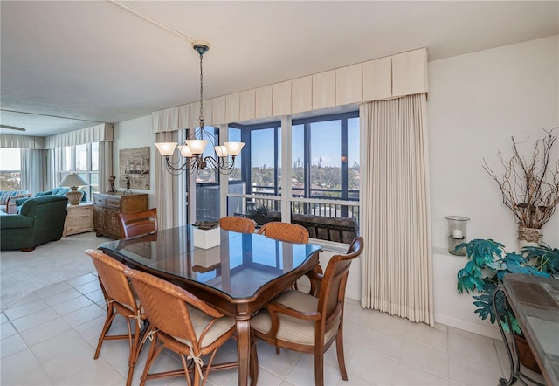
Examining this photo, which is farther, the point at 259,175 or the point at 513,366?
the point at 259,175

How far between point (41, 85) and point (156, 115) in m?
1.59

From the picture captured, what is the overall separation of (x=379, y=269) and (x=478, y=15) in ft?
7.39

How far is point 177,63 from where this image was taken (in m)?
2.62

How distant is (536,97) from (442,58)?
84cm

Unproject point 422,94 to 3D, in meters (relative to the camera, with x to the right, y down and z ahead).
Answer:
(1.34, -0.92, 2.39)

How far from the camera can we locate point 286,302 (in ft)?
5.94

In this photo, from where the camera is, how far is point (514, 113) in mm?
2232

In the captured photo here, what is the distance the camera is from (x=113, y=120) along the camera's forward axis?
561 cm

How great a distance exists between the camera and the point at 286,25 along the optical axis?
1.95 meters

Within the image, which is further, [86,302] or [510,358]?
[86,302]

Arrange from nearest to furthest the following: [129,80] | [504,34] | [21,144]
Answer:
[504,34] < [129,80] < [21,144]

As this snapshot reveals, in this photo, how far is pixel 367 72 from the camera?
8.47 feet

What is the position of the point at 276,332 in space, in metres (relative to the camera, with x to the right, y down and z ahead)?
(-0.02, 0.86, 1.58)

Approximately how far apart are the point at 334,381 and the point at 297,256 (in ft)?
2.82

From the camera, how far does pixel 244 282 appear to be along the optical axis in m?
1.53

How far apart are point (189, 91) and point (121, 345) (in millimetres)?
3033

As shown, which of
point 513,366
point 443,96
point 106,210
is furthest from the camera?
point 106,210

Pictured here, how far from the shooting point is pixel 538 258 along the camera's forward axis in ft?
6.76

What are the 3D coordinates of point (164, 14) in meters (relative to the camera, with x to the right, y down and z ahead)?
(-0.81, -1.26, 1.80)

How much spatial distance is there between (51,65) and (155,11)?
5.98 ft

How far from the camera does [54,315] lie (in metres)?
2.54

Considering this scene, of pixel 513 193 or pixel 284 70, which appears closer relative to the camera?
pixel 513 193
